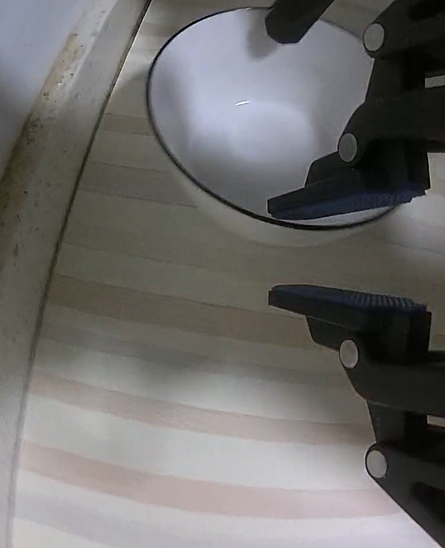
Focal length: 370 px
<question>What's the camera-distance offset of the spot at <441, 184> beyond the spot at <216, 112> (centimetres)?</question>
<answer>Estimated 5.9 centimeters.</answer>
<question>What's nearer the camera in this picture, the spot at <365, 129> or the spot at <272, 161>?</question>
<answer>I'd say the spot at <365, 129>.</answer>
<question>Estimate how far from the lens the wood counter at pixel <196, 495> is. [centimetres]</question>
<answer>15.5 centimeters or so.</answer>
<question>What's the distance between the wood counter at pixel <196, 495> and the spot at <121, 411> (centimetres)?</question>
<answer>Approximately 5.6 centimeters.</answer>
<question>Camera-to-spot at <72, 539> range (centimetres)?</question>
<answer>The spot at <72, 539> sits about 14.2 centimeters away.</answer>
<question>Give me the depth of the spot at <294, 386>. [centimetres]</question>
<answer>17.0 centimeters.</answer>
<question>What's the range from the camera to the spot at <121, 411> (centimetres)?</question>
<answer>The spot at <121, 411> sits about 16.1 centimeters away.</answer>
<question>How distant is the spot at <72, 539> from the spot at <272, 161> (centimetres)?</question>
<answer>~21.1 centimeters</answer>
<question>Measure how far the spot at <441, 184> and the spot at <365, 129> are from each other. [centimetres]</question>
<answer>That's roughly 17.9 centimeters.</answer>
